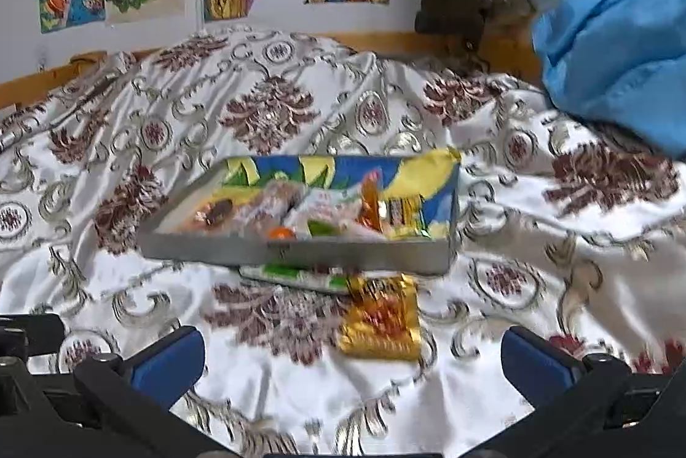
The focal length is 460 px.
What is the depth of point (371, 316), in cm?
37.4
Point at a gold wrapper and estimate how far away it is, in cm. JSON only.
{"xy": [383, 318], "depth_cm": 37.3}
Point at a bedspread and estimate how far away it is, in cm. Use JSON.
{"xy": [601, 243], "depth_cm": 34.3}
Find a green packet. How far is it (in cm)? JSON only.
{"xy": [332, 282], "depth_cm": 42.9}
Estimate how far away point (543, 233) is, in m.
0.403
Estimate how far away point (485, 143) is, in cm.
70.8
